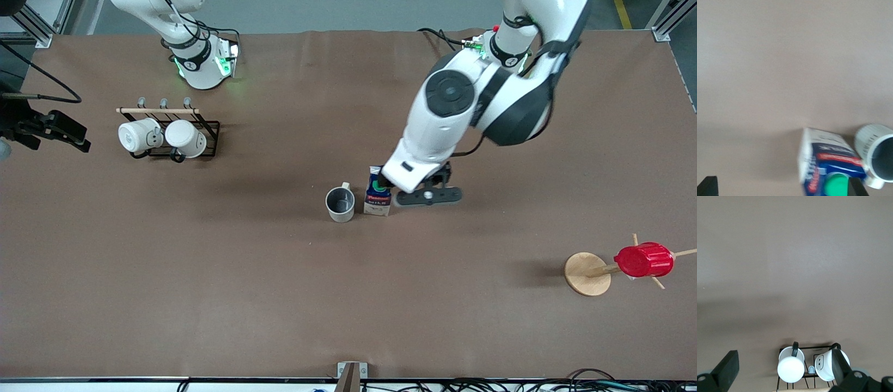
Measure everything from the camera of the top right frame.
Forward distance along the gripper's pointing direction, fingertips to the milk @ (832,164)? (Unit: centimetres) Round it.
10 cm or so.

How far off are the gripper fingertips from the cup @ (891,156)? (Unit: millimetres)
It's 328 mm.

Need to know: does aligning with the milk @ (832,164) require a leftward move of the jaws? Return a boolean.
false

